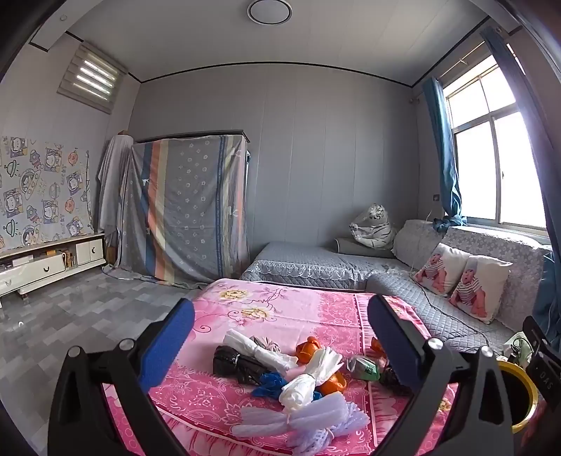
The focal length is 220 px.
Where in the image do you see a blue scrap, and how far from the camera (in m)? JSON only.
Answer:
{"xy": [270, 382], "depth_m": 0.302}

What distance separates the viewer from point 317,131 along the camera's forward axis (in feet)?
8.086

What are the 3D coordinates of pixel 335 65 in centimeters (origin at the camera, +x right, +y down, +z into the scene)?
(76.8, -246.0, 226.6)

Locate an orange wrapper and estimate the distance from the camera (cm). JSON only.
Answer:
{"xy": [309, 347], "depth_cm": 41.5}

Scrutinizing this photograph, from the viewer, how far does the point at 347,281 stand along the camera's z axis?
1.631 m

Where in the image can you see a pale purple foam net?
(302, 421)

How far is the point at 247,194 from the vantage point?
261.1 cm

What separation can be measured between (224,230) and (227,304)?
155.7cm

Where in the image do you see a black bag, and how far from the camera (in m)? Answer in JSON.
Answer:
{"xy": [235, 365], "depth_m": 0.344}

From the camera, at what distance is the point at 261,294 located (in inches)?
29.31

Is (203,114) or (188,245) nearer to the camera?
(188,245)

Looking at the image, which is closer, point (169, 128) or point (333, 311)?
point (333, 311)

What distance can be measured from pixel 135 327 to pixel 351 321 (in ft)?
4.982

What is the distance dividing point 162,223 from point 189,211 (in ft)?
1.243

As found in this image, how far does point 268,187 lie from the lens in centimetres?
258.6

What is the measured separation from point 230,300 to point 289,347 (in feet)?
0.960

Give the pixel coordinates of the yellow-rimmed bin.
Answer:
(526, 403)

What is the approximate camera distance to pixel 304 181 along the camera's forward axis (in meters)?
2.556

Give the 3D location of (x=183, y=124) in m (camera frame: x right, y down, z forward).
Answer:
(-1.380, -1.624, 2.530)

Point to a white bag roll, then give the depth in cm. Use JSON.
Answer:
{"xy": [252, 347], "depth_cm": 38.8}

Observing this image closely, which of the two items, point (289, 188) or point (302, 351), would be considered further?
point (289, 188)

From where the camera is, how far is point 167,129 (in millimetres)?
2546

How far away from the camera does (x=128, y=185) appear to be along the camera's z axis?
2121mm
